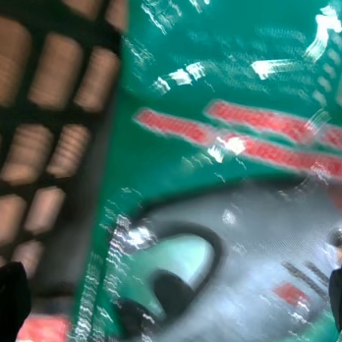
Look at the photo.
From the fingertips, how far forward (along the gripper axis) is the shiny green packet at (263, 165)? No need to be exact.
About 3 cm, forward only.
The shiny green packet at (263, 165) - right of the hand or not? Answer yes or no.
yes
